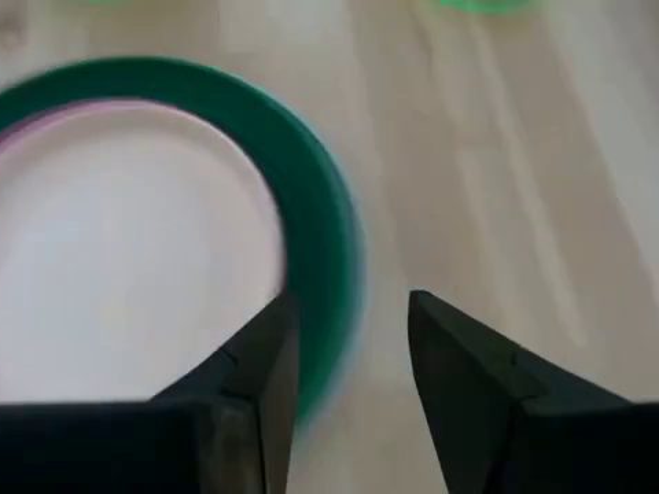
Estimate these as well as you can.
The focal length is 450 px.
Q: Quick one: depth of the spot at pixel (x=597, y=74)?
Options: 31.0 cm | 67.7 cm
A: 31.0 cm
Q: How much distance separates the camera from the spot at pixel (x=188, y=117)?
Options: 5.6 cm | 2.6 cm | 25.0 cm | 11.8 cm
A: 25.0 cm
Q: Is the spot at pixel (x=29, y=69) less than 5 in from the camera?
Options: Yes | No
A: No
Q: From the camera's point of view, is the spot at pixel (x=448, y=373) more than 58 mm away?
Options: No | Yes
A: Yes
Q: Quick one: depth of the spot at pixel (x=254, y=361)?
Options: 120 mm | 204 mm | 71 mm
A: 71 mm
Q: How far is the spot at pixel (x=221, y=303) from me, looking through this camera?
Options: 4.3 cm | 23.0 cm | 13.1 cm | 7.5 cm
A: 23.0 cm
